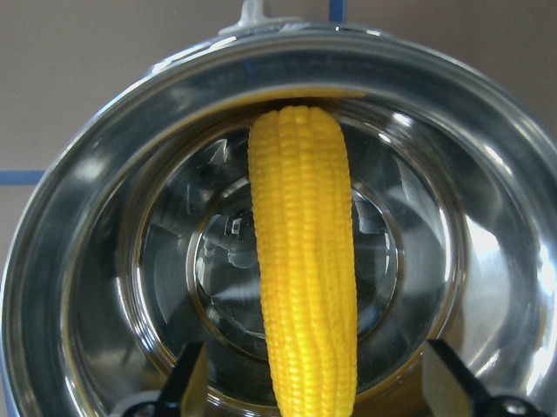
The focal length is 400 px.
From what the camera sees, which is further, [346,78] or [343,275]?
[343,275]

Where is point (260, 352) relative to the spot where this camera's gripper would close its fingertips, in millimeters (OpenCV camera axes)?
(-26, 36, 102)

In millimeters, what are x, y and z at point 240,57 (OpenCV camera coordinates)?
(-14, -52, 139)

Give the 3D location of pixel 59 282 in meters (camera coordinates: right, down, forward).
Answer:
(-0.088, 0.030, 0.158)

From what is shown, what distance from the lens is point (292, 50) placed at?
13.9cm

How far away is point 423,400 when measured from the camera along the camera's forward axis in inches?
9.02

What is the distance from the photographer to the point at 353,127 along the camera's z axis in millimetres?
205

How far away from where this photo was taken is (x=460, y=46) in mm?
264

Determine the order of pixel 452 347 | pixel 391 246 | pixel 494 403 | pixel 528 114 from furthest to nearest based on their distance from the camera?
pixel 391 246
pixel 452 347
pixel 528 114
pixel 494 403

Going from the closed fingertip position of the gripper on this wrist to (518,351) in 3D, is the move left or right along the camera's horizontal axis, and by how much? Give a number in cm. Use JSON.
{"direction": "right", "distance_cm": 9.6}

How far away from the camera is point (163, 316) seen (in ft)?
0.796

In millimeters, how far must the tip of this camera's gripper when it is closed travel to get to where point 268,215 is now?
62

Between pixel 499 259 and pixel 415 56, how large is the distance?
0.116m

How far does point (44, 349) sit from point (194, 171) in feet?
0.345

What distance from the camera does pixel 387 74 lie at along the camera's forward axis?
14.3 cm

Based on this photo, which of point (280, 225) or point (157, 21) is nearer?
point (280, 225)

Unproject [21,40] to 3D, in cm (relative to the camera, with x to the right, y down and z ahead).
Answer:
(-16.4, -10.5, 25.1)

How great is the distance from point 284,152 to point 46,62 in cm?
18.3

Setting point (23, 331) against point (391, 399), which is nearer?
point (23, 331)

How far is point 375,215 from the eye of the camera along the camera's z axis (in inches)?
9.66

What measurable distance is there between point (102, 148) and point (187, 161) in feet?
0.200

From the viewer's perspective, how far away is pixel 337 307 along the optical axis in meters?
0.185

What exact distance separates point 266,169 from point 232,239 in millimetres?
84

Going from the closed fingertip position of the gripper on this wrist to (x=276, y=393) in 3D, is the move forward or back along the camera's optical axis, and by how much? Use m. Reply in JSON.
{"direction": "forward", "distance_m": 0.039}

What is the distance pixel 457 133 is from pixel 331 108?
0.058 meters

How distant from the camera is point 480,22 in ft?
0.859

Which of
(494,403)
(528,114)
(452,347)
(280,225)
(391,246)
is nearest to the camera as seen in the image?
(494,403)
